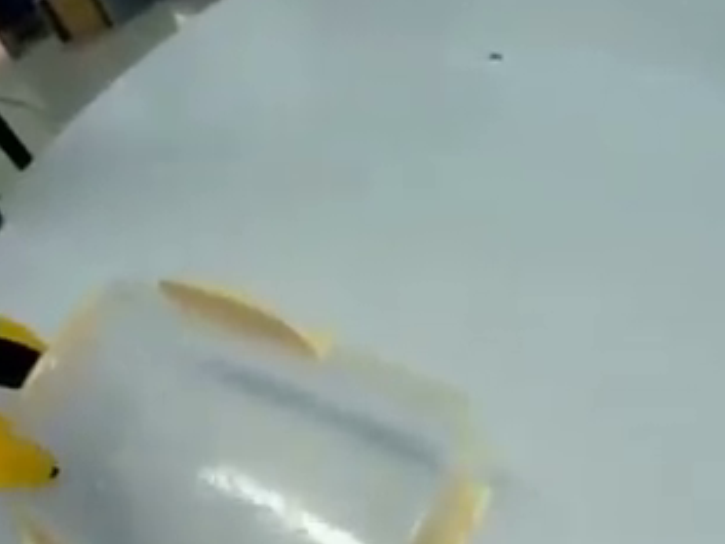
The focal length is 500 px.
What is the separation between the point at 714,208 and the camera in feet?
0.785

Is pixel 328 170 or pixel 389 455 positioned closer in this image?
pixel 389 455

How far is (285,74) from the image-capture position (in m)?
0.438

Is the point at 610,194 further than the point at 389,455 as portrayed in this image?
Yes

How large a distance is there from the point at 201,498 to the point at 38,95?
4162 mm

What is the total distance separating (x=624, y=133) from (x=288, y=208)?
228 mm

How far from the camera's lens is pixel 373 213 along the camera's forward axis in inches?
11.26

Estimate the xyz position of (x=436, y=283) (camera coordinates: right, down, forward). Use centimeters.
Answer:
(3.7, 0.5, 24.4)

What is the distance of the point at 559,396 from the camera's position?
0.194 m

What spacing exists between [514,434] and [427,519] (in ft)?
0.179

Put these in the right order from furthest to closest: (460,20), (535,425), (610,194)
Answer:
(460,20) → (610,194) → (535,425)

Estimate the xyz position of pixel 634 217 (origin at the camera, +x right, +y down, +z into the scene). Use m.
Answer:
(0.150, -0.035, 0.246)

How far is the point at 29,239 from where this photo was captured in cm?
38.2

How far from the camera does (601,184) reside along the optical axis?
26.6 centimetres

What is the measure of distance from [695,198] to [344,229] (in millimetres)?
212

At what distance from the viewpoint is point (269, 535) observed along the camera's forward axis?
5.94 inches

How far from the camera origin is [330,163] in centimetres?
32.6

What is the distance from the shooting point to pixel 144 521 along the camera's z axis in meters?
0.159

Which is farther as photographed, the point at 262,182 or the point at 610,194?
the point at 262,182

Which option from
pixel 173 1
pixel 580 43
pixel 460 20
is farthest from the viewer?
pixel 173 1

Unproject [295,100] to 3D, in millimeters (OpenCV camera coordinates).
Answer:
(-52, -145, 398)

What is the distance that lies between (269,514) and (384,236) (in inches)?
6.34

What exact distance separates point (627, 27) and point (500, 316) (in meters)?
0.374
